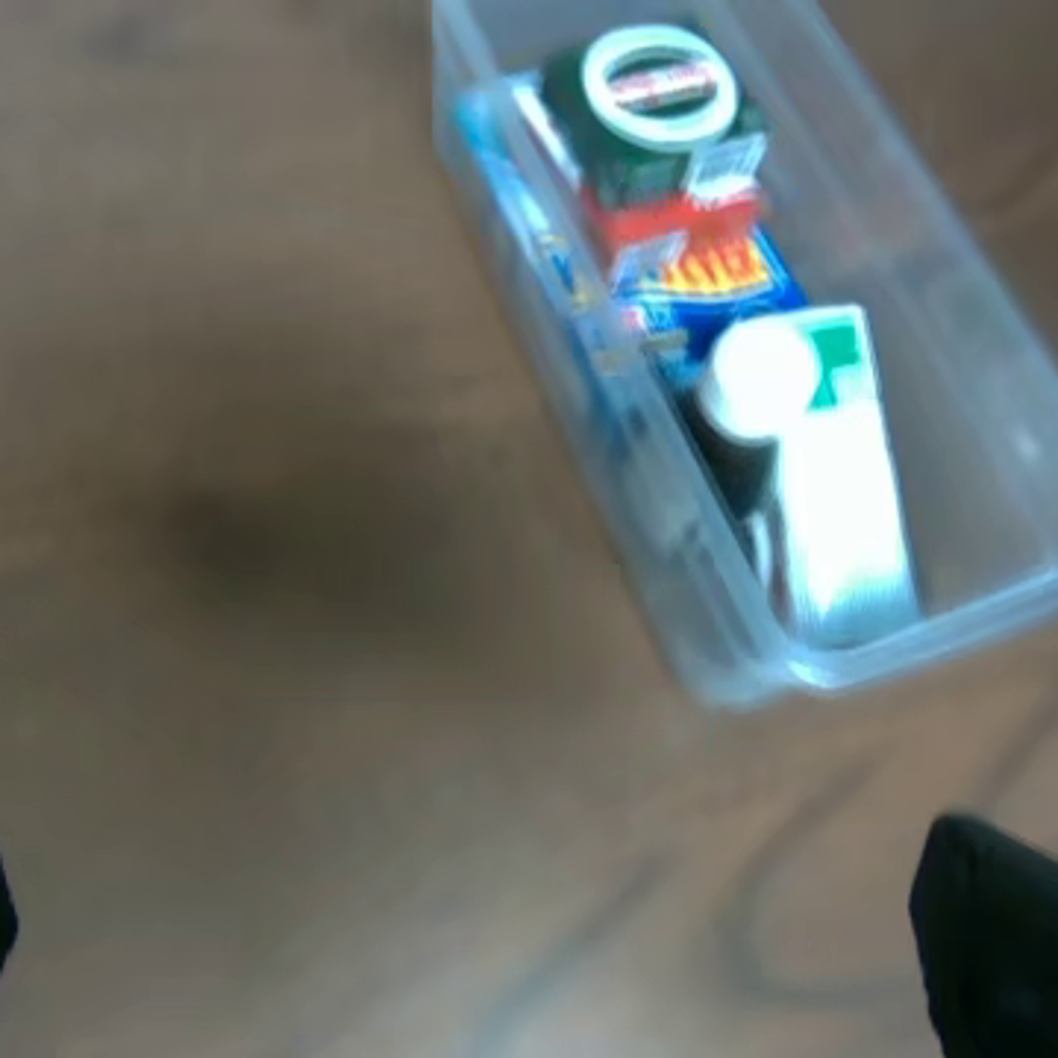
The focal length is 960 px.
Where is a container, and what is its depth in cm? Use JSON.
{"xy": [1024, 504], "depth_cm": 31.9}
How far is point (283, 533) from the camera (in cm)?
37.2
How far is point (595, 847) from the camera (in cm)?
33.4
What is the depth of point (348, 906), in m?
0.322
